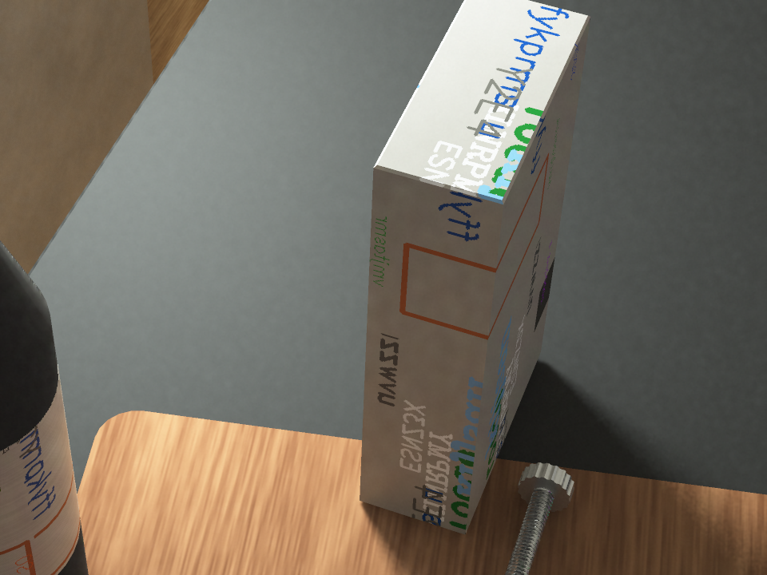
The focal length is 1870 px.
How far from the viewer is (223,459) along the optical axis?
0.677m

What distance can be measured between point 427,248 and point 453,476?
108 millimetres

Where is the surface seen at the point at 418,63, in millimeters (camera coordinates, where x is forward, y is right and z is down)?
(831, 15, -99)

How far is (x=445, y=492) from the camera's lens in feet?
2.114

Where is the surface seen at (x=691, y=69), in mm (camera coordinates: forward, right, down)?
(834, 137, -97)

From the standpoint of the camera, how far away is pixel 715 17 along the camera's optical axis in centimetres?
85.9

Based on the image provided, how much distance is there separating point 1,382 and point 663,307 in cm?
30.9

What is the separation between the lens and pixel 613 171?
789mm

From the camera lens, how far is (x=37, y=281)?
735 millimetres

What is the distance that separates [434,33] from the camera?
0.845 m

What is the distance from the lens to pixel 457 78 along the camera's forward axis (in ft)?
1.873

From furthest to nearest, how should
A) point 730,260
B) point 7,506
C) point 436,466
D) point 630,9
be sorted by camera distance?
point 630,9 > point 730,260 > point 436,466 > point 7,506

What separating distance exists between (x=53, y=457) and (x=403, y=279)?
11.8 cm

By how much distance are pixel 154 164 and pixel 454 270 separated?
252mm

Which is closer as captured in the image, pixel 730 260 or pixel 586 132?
pixel 730 260

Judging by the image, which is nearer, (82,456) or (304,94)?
(82,456)

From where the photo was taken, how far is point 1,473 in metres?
0.541
